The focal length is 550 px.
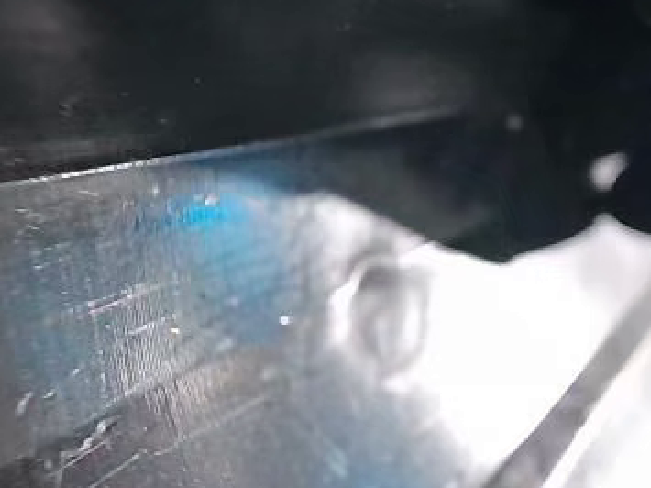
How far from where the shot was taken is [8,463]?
0.208ft

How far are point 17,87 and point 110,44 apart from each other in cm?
1.0

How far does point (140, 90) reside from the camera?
2.77 inches

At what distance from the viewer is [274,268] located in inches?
3.43

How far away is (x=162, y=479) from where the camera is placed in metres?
0.070

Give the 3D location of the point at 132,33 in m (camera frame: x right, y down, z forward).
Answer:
(-0.022, -0.024, 0.068)

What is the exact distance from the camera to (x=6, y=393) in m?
0.065

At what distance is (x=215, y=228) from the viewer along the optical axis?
8.2 cm

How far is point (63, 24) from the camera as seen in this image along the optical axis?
6.3cm

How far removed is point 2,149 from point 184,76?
0.022 meters

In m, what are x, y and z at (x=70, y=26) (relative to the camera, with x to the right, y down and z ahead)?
(-0.026, -0.023, 0.063)

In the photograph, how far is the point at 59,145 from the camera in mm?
71

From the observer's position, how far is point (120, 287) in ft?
0.244

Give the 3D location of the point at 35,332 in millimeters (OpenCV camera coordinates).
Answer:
(-33, 10, 68)
